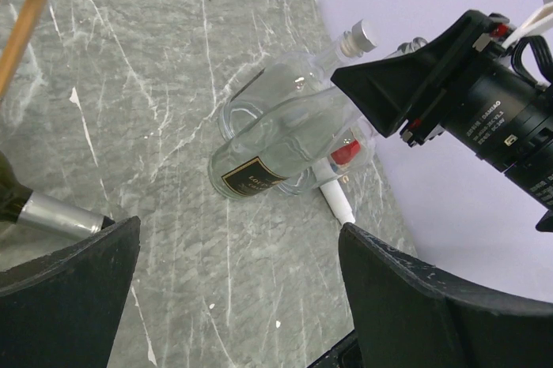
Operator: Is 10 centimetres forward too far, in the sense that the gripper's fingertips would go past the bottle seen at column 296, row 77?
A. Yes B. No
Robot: B
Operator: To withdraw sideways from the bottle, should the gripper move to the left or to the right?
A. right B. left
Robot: B
